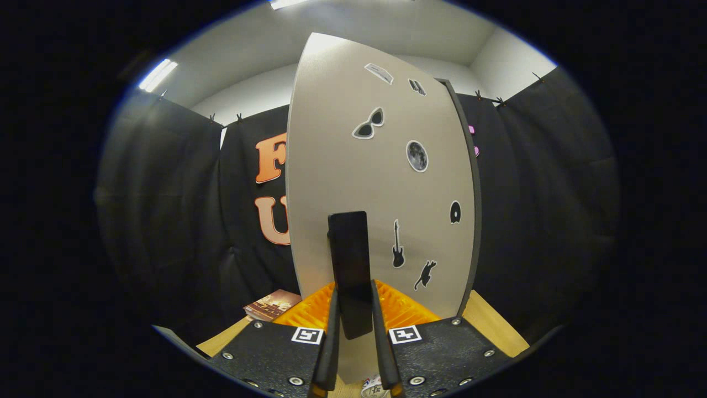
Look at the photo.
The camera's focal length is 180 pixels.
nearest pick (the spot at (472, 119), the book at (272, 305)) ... book at (272, 305)
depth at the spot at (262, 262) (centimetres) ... 91.9
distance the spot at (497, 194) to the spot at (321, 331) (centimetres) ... 104.8
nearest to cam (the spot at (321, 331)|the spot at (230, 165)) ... spot at (321, 331)
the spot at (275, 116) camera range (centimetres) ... 90.0
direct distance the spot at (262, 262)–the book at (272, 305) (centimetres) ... 42.2
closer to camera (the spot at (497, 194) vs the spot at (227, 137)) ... spot at (497, 194)
